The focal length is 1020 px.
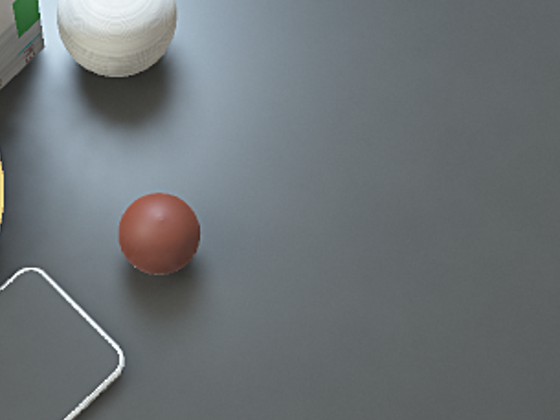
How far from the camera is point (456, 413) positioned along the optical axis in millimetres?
538

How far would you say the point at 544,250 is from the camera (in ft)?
1.900

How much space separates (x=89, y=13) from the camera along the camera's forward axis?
1.740 feet

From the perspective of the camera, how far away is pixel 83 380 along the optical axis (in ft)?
1.660

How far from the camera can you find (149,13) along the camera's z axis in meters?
0.537
